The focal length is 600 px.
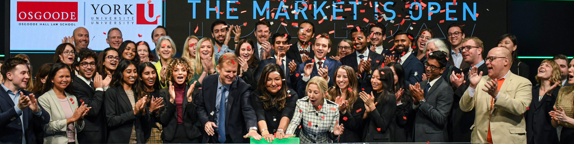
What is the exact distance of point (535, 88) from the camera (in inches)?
238

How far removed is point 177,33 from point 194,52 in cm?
60

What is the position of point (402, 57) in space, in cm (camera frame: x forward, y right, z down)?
(665, 128, -16)

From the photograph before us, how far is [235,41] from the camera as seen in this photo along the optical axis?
7059mm

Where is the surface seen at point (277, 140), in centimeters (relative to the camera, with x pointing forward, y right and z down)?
(410, -7, 47)

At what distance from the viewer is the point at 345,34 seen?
23.6 feet

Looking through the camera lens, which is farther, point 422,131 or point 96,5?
point 96,5

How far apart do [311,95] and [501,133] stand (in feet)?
5.48

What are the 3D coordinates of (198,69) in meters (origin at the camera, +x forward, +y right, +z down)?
(6.21, -0.93, -0.03)

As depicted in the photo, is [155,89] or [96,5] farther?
[96,5]

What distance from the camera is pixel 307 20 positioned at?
7183mm

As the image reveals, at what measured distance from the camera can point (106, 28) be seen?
6.97m

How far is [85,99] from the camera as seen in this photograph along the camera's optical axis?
552 cm

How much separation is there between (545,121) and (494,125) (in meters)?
0.76

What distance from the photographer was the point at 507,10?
7.29 meters

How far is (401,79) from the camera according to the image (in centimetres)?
571

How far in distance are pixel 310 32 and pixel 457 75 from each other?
6.08ft

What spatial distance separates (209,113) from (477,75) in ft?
7.92

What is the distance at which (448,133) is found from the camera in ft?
19.4

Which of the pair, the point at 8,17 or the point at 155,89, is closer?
the point at 155,89

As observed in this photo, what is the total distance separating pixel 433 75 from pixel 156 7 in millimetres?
3344
